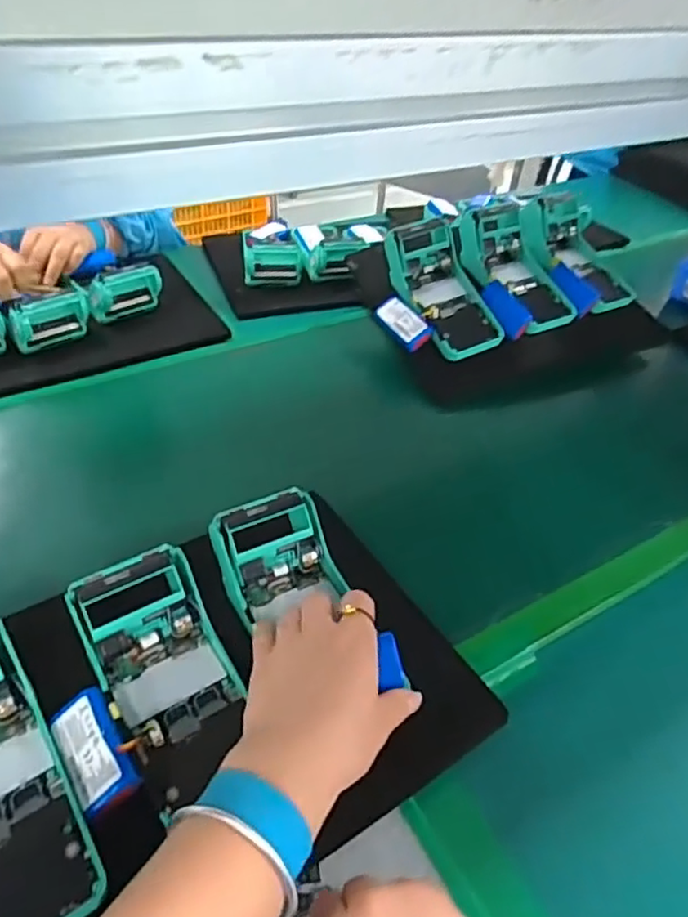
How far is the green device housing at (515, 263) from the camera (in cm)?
76.1
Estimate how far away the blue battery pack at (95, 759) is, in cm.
37.0
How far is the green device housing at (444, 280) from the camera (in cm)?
74.6
